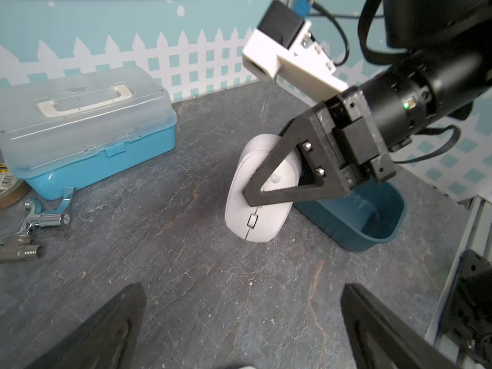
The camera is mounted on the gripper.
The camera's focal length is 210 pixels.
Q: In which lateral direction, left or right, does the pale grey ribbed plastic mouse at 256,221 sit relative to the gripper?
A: Right for the pale grey ribbed plastic mouse at 256,221.
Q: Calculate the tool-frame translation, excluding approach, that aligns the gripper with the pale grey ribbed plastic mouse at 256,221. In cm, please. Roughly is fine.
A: The alignment correction needed for the pale grey ribbed plastic mouse at 256,221 in gripper coordinates is 2 centimeters right and 3 centimeters down.
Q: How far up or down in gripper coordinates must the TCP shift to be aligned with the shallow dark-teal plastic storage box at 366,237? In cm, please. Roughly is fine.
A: The TCP, moving up or down in the end effector's frame to center on the shallow dark-teal plastic storage box at 366,237, needs to go 13 centimeters down.
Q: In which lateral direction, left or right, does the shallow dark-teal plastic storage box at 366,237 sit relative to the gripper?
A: Right for the shallow dark-teal plastic storage box at 366,237.
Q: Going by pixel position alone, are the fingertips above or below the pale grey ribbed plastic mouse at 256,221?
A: The fingertips appear below the pale grey ribbed plastic mouse at 256,221 in the picture.
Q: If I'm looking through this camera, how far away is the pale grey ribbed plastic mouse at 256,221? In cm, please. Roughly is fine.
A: The camera is 19 centimeters from the pale grey ribbed plastic mouse at 256,221.
